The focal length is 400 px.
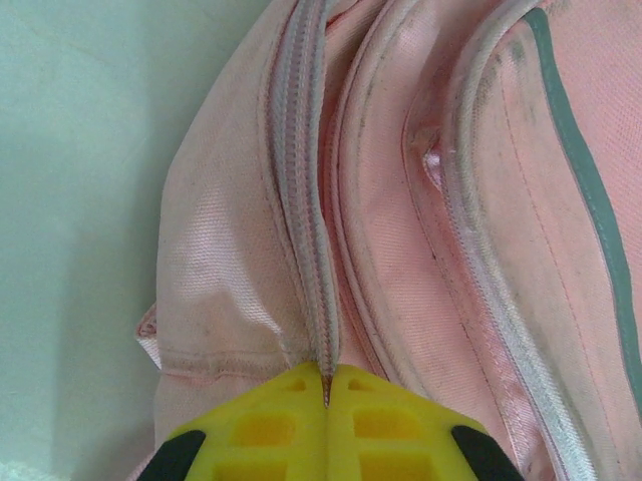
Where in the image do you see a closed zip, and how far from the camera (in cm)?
(301, 180), 9.0 cm

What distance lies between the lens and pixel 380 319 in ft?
0.412

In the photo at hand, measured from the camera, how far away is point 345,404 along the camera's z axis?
7.1 centimetres

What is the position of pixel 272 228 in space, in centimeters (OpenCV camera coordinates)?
(-1.2, -0.3, 9.7)

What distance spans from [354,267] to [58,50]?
100 millimetres

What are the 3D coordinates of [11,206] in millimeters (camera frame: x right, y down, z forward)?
(-80, -9, 101)

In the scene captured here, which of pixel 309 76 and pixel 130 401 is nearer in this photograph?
pixel 309 76

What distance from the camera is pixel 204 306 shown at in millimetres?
107

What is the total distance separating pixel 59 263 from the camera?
0.109m

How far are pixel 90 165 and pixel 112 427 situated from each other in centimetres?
8.1

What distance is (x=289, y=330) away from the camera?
9.7 cm

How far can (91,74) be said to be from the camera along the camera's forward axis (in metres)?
0.108

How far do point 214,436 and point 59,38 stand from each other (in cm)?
10.7

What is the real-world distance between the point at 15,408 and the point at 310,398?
0.090 m

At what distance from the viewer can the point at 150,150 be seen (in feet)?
0.391

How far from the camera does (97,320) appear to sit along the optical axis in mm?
117

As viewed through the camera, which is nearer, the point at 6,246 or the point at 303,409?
the point at 303,409
